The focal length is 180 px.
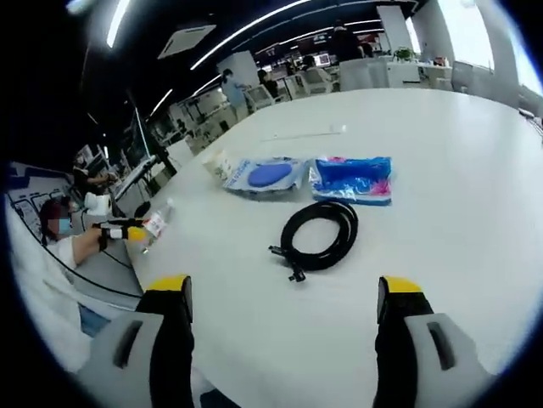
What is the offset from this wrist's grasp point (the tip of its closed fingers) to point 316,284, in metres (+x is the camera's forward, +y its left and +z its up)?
(0.054, -0.028, -0.042)

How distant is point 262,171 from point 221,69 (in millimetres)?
5579

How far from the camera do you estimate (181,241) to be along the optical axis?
1.104 feet

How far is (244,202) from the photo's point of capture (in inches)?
13.99

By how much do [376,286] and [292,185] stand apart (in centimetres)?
19.8

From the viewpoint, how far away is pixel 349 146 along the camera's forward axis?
1.228 ft

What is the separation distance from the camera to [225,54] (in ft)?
12.746

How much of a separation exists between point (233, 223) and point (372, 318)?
26.8cm

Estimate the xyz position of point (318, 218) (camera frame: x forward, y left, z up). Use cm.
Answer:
(25.6, -5.4, -3.0)

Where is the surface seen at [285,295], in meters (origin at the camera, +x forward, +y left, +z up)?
(0.185, -0.005, -0.113)

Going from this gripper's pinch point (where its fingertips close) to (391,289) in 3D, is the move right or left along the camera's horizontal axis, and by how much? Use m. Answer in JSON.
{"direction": "right", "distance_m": 0.045}

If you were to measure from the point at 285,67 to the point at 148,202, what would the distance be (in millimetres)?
3545

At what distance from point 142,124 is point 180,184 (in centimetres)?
36.1

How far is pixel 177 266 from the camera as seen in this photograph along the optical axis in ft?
0.926

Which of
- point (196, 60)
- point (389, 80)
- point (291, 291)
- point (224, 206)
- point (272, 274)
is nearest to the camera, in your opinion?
point (291, 291)

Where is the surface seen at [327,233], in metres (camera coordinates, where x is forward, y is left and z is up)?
(0.231, -0.061, -0.048)

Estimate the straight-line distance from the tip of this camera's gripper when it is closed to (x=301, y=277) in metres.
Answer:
0.064

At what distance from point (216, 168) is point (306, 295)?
0.350 m

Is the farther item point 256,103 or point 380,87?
point 256,103

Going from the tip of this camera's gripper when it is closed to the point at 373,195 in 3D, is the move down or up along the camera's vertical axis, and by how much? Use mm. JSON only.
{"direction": "up", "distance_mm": 59}

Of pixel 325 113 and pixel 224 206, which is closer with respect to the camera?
pixel 224 206

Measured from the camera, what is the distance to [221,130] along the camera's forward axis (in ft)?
15.528

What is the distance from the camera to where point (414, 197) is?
0.210 metres

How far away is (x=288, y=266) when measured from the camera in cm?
21.3

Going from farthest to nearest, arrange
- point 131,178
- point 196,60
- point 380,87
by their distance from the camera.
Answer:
1. point 196,60
2. point 380,87
3. point 131,178

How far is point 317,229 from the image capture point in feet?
0.790

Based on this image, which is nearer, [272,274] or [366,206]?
[272,274]
